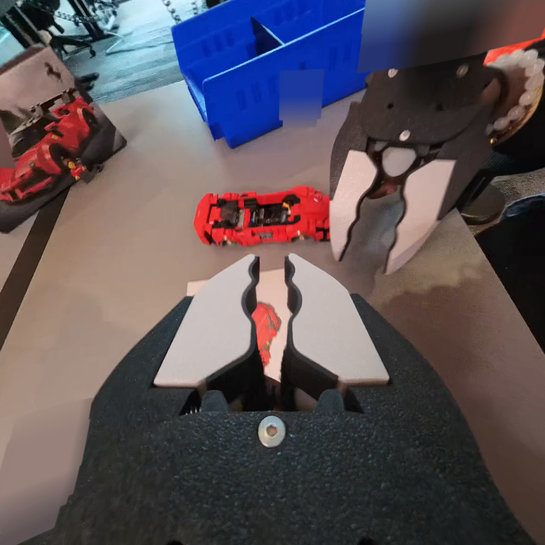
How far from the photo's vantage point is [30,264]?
345mm

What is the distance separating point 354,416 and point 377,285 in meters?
0.203

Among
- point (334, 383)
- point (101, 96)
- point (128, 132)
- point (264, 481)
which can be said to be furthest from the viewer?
point (101, 96)

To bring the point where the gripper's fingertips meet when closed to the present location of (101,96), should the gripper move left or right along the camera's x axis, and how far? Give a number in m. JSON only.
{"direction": "left", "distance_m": 1.609}

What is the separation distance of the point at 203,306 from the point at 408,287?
0.696 ft

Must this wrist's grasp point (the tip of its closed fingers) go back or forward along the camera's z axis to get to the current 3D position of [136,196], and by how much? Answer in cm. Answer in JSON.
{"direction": "forward", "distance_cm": 22.5}

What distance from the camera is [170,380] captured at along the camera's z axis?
64mm

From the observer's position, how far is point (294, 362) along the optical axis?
7.1 centimetres

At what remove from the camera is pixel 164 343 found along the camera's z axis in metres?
0.075

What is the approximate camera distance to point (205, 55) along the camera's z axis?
40.8cm

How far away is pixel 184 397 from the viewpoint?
0.198 ft

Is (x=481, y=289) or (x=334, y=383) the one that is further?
(x=481, y=289)

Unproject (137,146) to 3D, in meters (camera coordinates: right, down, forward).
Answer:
(-0.255, -0.239, 0.433)

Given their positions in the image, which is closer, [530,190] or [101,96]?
[530,190]

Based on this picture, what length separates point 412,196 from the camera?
0.565ft

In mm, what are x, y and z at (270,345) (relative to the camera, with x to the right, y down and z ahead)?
(-2, 73, 227)

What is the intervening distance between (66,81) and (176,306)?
0.480m

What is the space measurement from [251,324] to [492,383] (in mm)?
220

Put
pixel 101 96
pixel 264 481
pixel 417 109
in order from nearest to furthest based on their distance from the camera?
pixel 264 481, pixel 417 109, pixel 101 96

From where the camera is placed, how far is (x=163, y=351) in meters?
0.072

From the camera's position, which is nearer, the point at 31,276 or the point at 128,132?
the point at 31,276

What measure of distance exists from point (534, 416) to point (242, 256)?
11.23 inches

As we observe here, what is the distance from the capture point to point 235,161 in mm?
361

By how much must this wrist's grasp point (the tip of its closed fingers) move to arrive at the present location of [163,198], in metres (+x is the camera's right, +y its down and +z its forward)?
(-0.168, -0.105, 0.210)

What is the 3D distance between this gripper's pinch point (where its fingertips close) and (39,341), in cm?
33.0

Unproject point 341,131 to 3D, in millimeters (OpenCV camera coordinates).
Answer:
(55, -112, 182)

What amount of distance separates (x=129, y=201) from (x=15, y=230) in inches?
8.41
